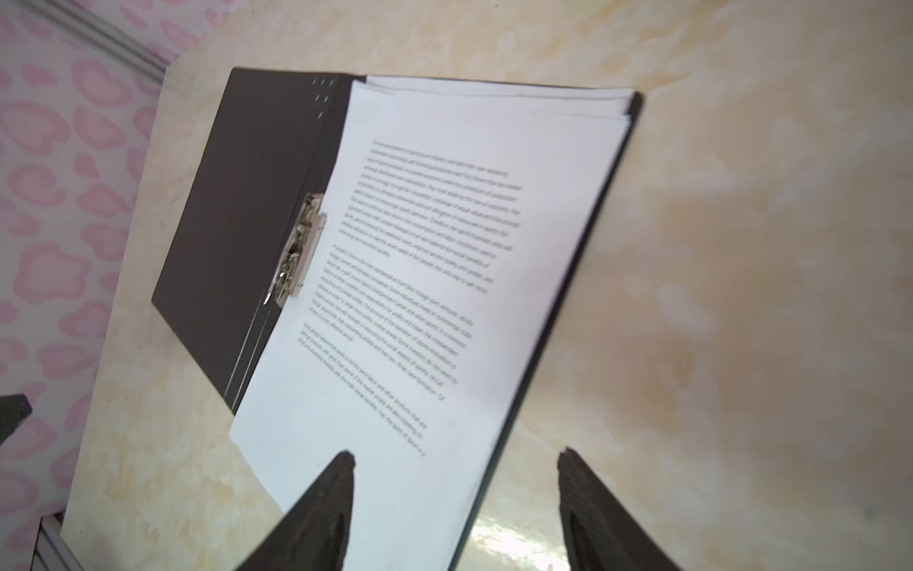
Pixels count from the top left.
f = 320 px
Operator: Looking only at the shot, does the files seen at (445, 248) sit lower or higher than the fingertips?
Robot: Higher
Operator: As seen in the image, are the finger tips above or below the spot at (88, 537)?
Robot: Above
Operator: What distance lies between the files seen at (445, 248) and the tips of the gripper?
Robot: Around 13.1 cm
